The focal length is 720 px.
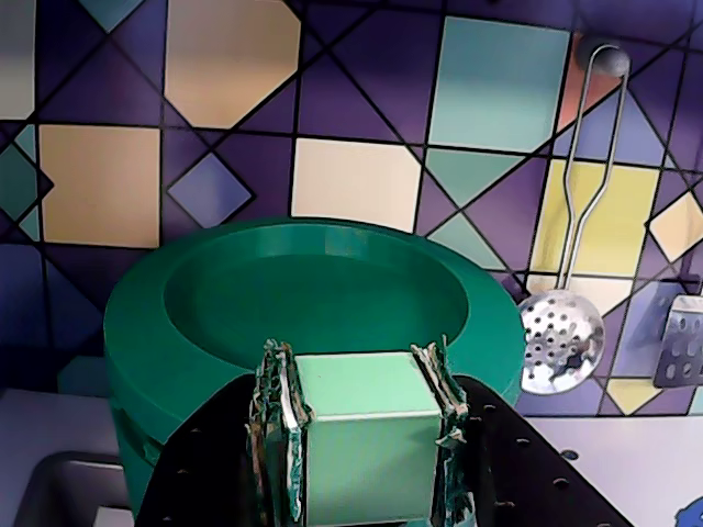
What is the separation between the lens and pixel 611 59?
1.013 feet

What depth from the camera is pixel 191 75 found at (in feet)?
1.003

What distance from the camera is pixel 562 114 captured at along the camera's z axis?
0.324 metres

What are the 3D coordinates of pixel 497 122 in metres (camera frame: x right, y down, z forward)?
(0.054, -0.062, 0.321)

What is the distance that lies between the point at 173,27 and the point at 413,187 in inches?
4.95

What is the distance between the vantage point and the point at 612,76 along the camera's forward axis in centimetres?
31.4

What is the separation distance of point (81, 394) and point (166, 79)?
16.5 cm

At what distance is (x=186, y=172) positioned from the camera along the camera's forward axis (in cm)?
32.0

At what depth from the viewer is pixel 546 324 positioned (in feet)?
1.111

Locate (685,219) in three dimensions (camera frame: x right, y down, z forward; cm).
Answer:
(15.5, -2.1, 35.2)

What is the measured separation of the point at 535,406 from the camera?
386 mm

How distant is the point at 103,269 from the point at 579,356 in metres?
0.231

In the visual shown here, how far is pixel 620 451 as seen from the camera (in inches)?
14.61

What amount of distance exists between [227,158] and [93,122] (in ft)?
0.204

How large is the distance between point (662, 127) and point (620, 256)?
0.066 m

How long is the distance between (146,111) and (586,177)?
20.2cm

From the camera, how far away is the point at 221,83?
307mm

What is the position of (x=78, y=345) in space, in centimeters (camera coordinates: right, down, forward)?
(-14.7, 4.2, 34.8)
